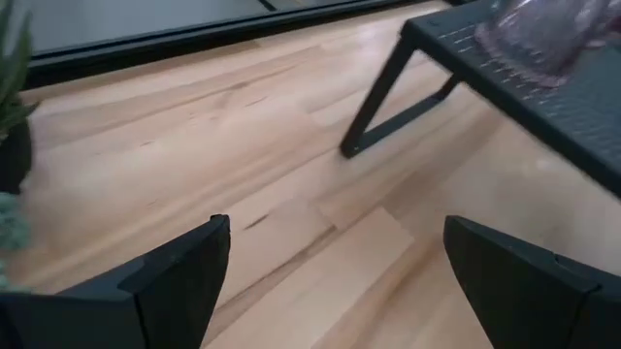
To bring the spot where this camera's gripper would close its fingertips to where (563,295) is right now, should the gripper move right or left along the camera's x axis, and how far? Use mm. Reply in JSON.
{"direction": "right", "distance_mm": 40}

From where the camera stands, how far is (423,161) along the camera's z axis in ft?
1.10

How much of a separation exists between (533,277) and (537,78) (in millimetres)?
180

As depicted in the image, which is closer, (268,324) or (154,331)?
(154,331)

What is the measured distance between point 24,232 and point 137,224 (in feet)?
0.19

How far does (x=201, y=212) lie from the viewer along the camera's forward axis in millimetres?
234

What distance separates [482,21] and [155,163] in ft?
0.91

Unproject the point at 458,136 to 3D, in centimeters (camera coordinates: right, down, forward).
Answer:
(17.7, -5.0, 38.0)

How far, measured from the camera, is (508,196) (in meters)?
0.34

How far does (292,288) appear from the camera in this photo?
0.22 m

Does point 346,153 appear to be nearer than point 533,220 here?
Yes

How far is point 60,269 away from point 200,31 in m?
0.26

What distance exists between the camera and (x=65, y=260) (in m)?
0.19

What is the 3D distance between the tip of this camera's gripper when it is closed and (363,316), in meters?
0.14

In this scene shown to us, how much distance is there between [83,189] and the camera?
0.723 ft

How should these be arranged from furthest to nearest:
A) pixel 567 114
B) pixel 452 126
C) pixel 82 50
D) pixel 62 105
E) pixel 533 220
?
1. pixel 452 126
2. pixel 533 220
3. pixel 82 50
4. pixel 62 105
5. pixel 567 114

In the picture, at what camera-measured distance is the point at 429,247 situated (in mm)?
271

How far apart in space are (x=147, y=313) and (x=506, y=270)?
8.3 centimetres

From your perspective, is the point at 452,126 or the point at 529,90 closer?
the point at 529,90

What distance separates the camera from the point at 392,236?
0.27 metres

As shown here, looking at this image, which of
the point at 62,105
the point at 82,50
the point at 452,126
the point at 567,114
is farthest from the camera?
the point at 452,126

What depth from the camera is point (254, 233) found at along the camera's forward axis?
23.7cm

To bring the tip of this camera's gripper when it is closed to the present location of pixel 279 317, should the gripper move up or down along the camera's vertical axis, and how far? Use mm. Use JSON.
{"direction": "down", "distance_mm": 73}

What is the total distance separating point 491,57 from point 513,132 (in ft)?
0.88

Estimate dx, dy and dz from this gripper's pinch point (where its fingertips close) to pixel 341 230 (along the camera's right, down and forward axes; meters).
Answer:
(0.013, 0.024, 0.149)

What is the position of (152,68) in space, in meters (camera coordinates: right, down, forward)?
(-0.158, -0.108, 0.308)

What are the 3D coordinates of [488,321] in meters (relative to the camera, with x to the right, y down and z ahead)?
(0.048, 0.039, 0.085)
